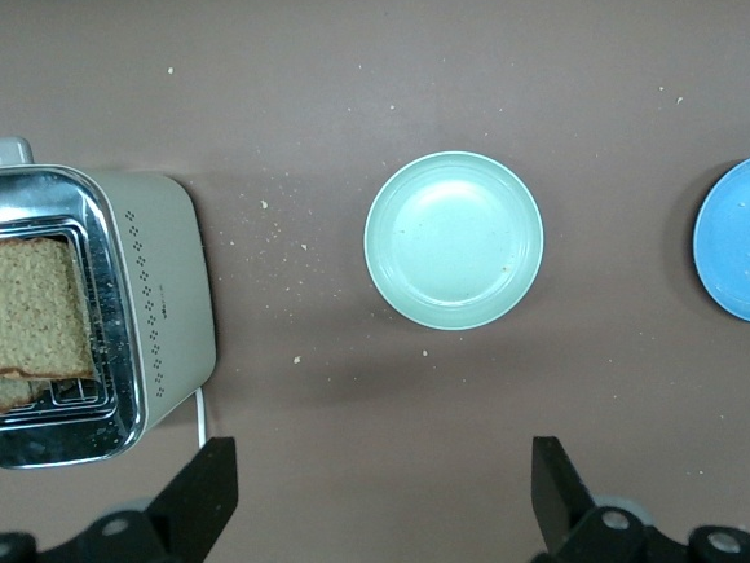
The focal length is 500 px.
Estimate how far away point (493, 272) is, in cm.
57.6
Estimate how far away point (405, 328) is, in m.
0.59
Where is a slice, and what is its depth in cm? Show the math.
Position in the image: (44, 333)
Edges: (47, 238), (47, 378)
Apparent span = 378 − 238 = 140 px
True span ≈ 10.9 cm
Distance = focal length × true span / apparent span = 500 × 10.9 / 140 = 38.9 cm
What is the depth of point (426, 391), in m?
0.60
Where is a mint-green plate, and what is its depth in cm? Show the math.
Position in the image: (455, 225)
Edges: (365, 240), (542, 240)
Apparent span = 542 − 365 = 177 px
True span ≈ 19.8 cm
Distance = focal length × true span / apparent span = 500 × 19.8 / 177 = 55.9 cm
